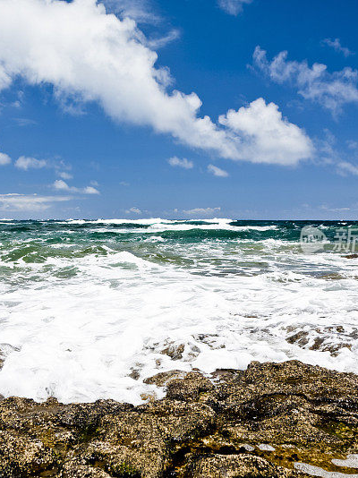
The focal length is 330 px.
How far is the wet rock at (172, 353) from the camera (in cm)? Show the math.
Edges: (160, 351), (184, 351)
Physical size ~ 29.5 cm
Size in the image = 184 - 160 = 24 px
Distance = focal length * physical size / size in the image = 330 * 29.5 / 24 = 405.6 cm
